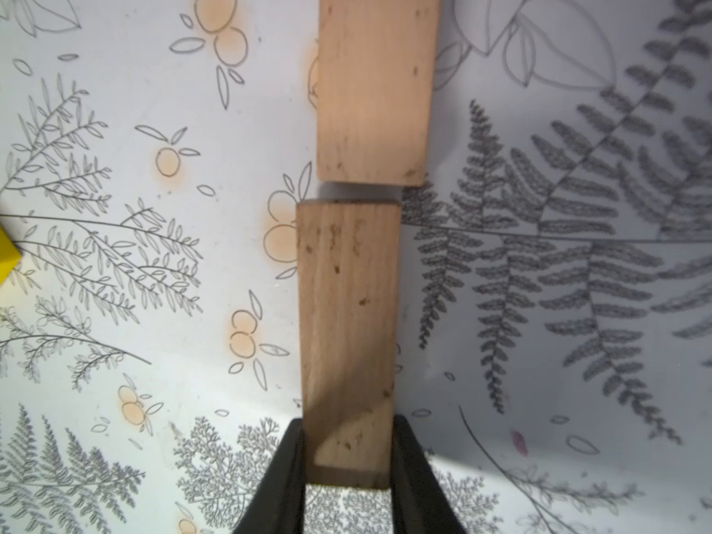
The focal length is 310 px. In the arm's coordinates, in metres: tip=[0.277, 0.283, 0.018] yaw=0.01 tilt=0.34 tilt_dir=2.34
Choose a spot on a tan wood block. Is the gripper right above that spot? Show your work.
Tan wood block: at (347, 339)
Where the gripper would land: (345, 435)
Error right in the picture ≈ 0.002 m
Error up in the picture ≈ 0.033 m
Picture right, in the arm's axes = (cos(yaw), sin(yaw)) = (cos(0.01), sin(0.01)) = (1.000, 0.010)
Picture up, in the arm's axes = (-sin(yaw), cos(yaw)) = (-0.010, 1.000)
Move = error right × picture right + error up × picture up = 0.002 × (1.000, 0.010) + 0.033 × (-0.010, 1.000) = (0.002, 0.033) m
Goal = tip + move = (0.277, 0.283) + (0.002, 0.033) = (0.279, 0.316) m
Length of the move = √(0.002² + 0.033²) = 0.033 m
Lined up (within 0.02 m)? 0.033 ≥ 0.02, so no
